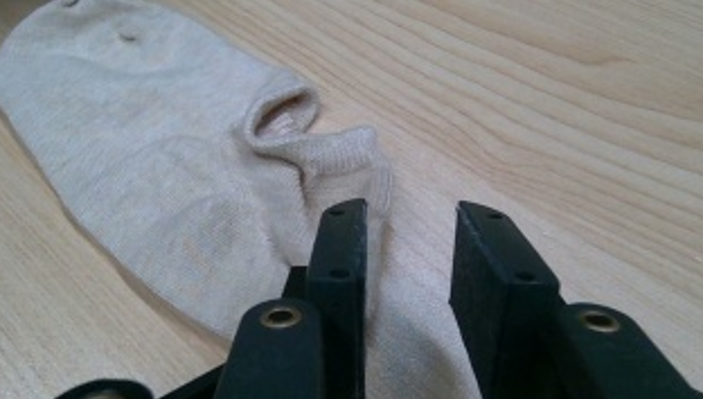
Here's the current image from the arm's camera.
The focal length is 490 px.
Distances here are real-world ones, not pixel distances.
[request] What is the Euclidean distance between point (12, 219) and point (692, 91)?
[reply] 0.225 meters
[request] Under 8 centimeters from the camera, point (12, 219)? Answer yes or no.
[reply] No
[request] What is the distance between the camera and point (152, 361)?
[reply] 0.118 meters
